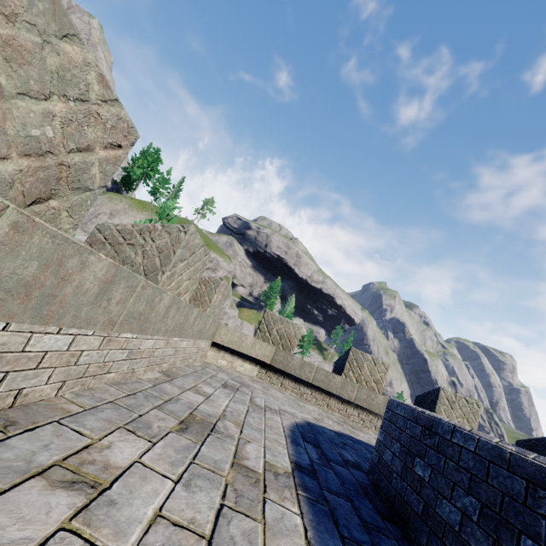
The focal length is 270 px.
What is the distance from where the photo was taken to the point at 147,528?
4.16ft

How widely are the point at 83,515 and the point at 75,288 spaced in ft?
3.94

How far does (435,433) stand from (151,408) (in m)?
2.65

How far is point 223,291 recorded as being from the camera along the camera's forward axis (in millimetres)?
7027

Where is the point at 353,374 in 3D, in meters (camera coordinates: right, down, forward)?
(2.54, 3.21, 8.59)

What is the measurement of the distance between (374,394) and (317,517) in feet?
22.8

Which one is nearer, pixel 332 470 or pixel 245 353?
pixel 332 470

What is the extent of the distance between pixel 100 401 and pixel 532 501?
2994mm

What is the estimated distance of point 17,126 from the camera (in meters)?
1.35

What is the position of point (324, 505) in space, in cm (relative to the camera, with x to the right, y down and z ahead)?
(41, 186, 219)

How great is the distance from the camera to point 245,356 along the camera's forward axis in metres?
7.93

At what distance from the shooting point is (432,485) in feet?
7.44

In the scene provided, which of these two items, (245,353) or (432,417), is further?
(245,353)

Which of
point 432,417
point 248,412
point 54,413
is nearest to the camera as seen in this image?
point 54,413

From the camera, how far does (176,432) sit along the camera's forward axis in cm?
231

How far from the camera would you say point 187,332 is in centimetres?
450

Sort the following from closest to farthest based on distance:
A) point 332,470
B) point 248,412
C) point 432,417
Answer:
1. point 432,417
2. point 332,470
3. point 248,412

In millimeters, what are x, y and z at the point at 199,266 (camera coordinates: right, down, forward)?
(-1244, -108, 4602)

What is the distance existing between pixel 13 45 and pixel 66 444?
2.00 metres

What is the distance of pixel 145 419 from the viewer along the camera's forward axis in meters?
2.29

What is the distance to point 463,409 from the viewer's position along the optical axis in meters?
8.41

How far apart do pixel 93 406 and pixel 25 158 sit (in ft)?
5.81

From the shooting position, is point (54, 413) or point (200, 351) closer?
point (54, 413)
